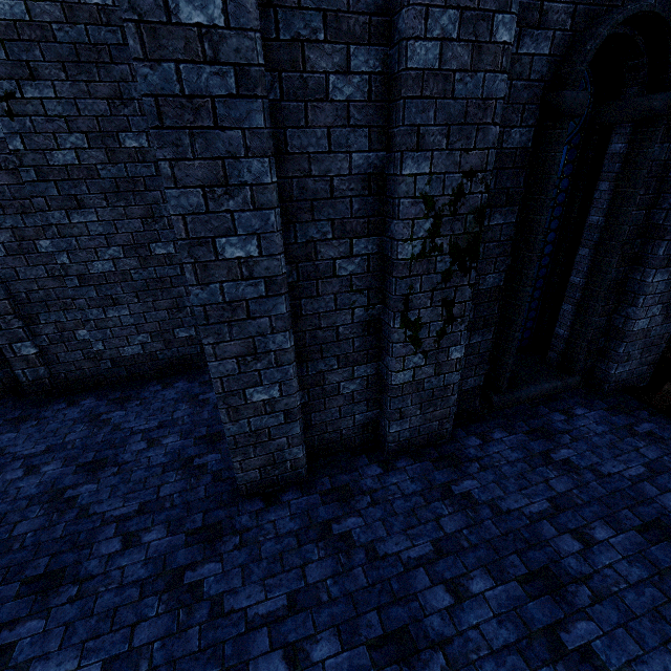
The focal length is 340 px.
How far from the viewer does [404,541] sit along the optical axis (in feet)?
11.4

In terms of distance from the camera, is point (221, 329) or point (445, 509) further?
point (445, 509)

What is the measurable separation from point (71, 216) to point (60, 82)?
5.54 feet

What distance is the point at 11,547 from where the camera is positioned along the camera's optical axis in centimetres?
358

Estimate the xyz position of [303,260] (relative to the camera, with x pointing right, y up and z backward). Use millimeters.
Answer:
(-313, 734, -3287)

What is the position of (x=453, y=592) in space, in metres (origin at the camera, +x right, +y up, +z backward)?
(1.07, -2.34, -3.05)

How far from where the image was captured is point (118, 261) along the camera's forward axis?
17.9 ft

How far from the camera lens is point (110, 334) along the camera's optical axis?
19.3 ft

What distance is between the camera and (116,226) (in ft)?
17.2

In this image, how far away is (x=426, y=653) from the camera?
2684mm

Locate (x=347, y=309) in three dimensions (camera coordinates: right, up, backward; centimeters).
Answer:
(13, 28, -367)

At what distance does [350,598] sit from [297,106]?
4.28 m

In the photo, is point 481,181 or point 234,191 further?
point 481,181

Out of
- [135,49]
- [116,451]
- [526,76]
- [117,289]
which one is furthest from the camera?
[117,289]

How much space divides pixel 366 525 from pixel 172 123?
404cm

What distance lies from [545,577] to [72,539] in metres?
4.84

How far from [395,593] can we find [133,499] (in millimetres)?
3163

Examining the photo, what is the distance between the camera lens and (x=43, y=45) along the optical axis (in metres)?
4.19

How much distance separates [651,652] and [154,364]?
7244mm

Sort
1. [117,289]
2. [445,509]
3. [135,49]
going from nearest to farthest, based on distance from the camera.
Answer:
[135,49] → [445,509] → [117,289]

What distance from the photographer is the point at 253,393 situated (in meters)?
3.42

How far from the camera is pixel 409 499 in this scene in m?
3.91

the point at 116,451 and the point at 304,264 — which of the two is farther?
the point at 116,451
